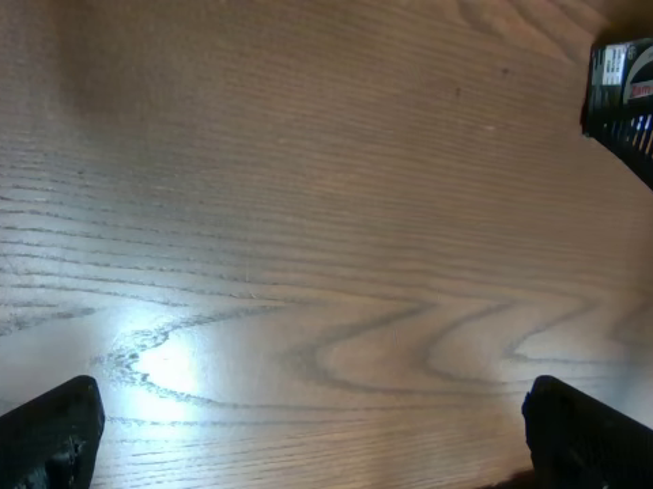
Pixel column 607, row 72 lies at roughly 12.1 inches from the camera.
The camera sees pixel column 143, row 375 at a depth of 9.8 inches.
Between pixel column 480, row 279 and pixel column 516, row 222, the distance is 2.0 inches.
